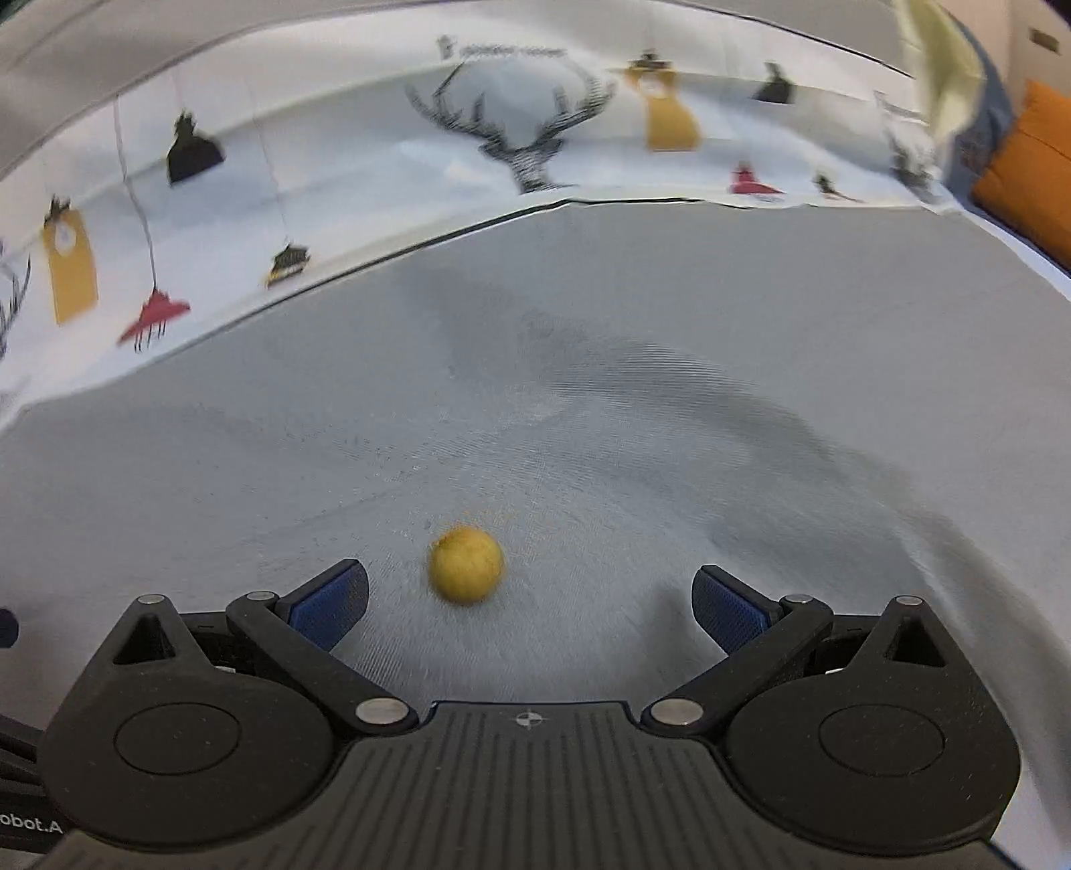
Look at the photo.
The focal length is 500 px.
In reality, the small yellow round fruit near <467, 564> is 2.6 centimeters wide.
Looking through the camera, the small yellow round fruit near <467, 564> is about 15.7 centimeters away.
